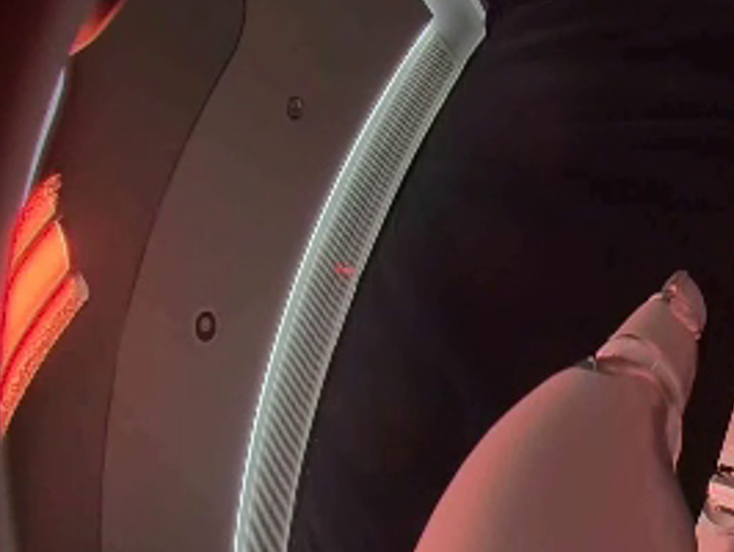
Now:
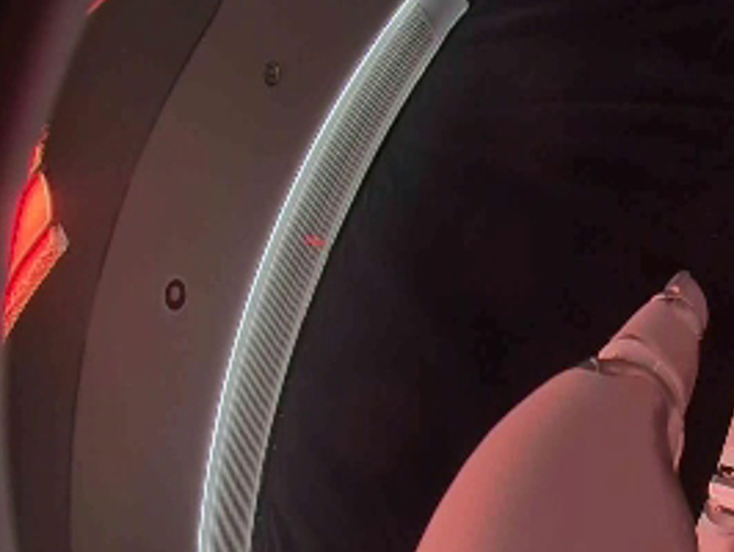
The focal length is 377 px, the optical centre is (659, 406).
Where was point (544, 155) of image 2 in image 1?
[566, 179]
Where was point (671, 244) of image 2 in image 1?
[693, 261]
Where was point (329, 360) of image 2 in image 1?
[358, 387]
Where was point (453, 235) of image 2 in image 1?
[477, 262]
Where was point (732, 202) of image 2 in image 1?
out of view
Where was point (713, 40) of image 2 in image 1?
[731, 51]
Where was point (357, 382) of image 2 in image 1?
[385, 409]
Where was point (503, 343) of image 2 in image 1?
[530, 371]
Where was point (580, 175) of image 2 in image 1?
[602, 197]
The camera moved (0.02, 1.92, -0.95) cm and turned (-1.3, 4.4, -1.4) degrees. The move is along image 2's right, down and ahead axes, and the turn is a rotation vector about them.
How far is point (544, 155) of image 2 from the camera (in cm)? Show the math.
In image 1: (566, 179)
Lens distortion: too large to triangulate
Estimated depth ≈ 70.1 cm
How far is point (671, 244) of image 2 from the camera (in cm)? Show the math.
In image 1: (693, 261)
Lens distortion: too large to triangulate
Estimated depth ≈ 59.7 cm
